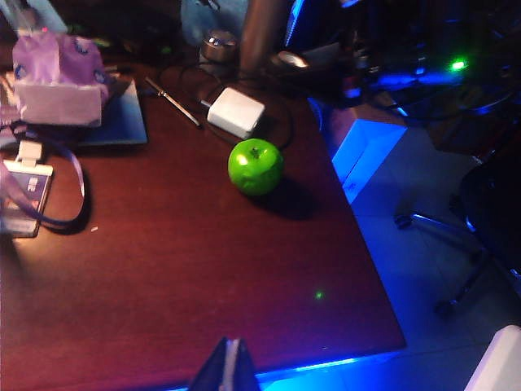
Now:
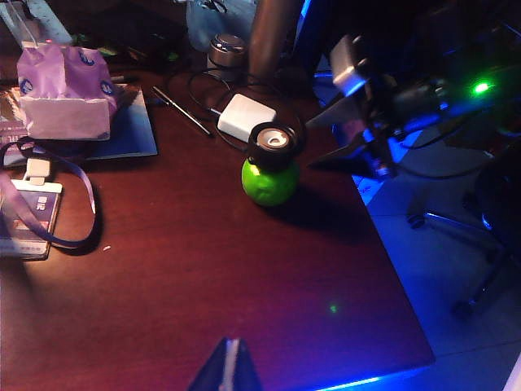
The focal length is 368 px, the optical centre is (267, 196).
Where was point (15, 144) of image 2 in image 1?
[9, 127]
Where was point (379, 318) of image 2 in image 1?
[355, 303]
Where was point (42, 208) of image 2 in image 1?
[33, 189]
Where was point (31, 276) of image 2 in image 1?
[20, 253]
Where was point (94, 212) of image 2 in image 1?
[83, 194]
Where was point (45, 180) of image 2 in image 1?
[37, 162]
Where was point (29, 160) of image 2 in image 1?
[22, 142]
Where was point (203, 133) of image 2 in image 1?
[193, 125]
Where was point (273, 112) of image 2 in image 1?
[262, 106]
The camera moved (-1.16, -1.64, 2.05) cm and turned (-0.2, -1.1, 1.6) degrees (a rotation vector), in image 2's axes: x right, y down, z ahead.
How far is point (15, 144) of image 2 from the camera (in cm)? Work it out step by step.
Match in image 1: (9, 127)
Lens distortion: small
Without the rotation = (9, 127) rotated by (0.2, 1.1, -1.6) degrees = (17, 134)
Shift in y = 134 - 144 = -10 px
Pixels from centre = 134 - 196 = -62 px
Depth = (focal length * move down - pixels from centre * move ahead) / shift = (368 * (-1.64) - (-62) * 2.05) / (-10) = (-603.52 - (-127.1)) / (-10) = -476.42 / (-10) = 47.6 cm
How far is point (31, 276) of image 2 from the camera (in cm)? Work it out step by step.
Match in image 1: (20, 253)
Lens distortion: small
Without the rotation = (20, 253) rotated by (0.2, 1.1, -1.6) degrees = (32, 258)
Shift in y = 258 - 276 = -18 px
Pixels from centre = 258 - 196 = 62 px
Depth = (focal length * move down - pixels from centre * move ahead) / shift = (368 * (-1.64) - 62 * 2.05) / (-18) = (-603.52 - 127.1) / (-18) = -730.62 / (-18) = 40.6 cm
